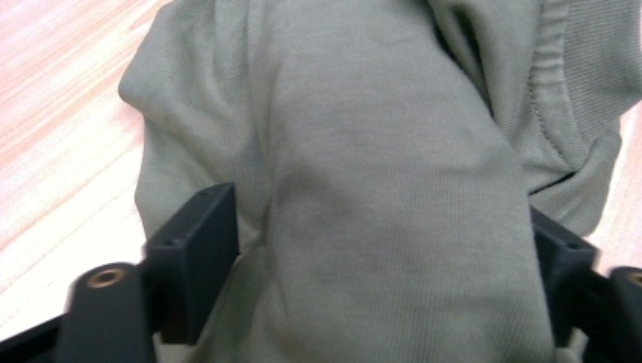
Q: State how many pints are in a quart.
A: Two pints
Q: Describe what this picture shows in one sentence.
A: A crumpled grey-green piece of fabric lies on a light wood-grain surface, with the dark fingers of a gripper on either side of it.
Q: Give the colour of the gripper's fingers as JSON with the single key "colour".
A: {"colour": "black"}
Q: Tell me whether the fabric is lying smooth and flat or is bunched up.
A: The fabric is bunched up, with raised folds.
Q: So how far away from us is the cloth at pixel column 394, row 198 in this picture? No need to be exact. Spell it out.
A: fifty-eight millimetres
